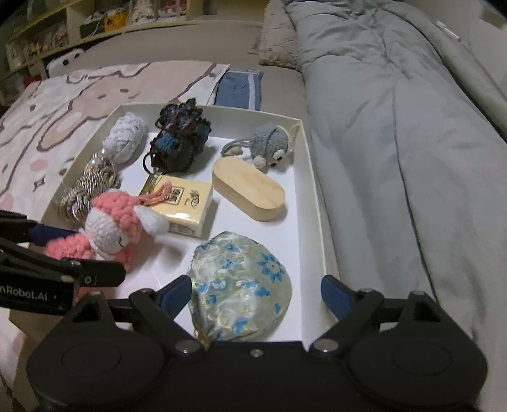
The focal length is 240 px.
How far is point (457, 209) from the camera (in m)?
0.149
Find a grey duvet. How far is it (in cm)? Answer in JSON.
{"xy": [409, 120], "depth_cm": 23.3}
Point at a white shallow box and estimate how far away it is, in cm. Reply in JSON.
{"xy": [293, 238], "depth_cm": 24.9}
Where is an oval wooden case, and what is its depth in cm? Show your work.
Pixel: (245, 186)
Opposite edges: (234, 204), (258, 170)
Size in the image = sqrt((258 - 234)^2 + (204 - 170)^2) = 42 px
True size ≈ 4.7 cm
Depth = focal length * true size / size in the image = 240 * 4.7 / 42 = 26.9 cm
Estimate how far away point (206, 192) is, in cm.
22.8
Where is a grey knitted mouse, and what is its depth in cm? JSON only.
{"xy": [270, 142], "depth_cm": 27.5}
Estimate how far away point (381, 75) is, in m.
0.324
